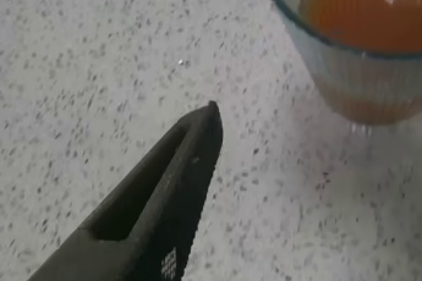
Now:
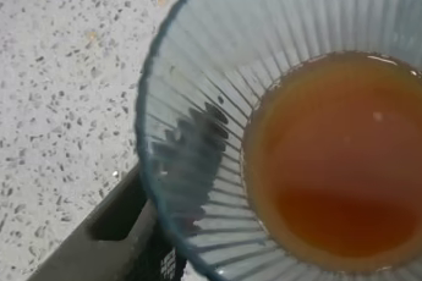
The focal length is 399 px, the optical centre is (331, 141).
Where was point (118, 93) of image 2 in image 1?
out of view
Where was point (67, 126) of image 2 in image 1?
[139, 26]
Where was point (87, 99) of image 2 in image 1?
[154, 4]
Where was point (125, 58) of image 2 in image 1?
out of view
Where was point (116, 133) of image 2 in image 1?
[180, 31]
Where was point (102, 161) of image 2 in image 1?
[169, 53]
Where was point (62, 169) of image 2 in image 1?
[137, 59]
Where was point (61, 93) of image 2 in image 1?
out of view
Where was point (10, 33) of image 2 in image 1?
out of view
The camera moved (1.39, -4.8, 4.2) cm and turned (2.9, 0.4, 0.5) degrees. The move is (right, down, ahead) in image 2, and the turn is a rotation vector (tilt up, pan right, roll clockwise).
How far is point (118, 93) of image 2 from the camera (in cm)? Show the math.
Same point in image 1: out of view, so can't triangulate
Depth ≈ 19.6 cm
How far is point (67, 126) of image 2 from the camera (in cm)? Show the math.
Same point in image 1: (139, 26)
Lens distortion: small
With the camera's turn undone = (139, 26) rotated by (-2.9, -0.4, -0.5) degrees = (137, 49)
Parallax in y = 49 − 126 = -77 px
Pixels from centre = 49 − 141 = -92 px
Depth = (focal length × move down − pixels from centre × move ahead) / parallax = (399 × (-4.8) − (-92) × 4.2) / (-77) = (-1915.2 − (-386.4)) / (-77) = -1528.8 / (-77) = 19.9 cm
